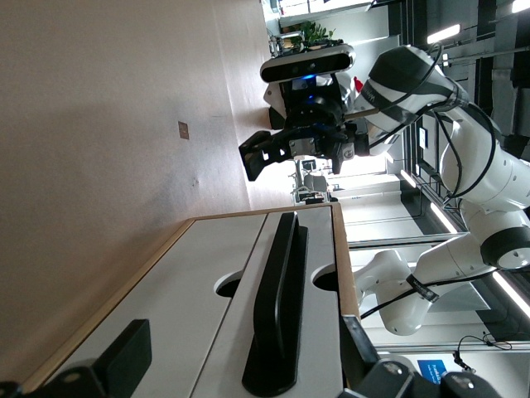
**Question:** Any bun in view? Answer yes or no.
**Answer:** No

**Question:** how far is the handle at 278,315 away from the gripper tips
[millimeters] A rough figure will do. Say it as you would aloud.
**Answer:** Twenty-one millimetres

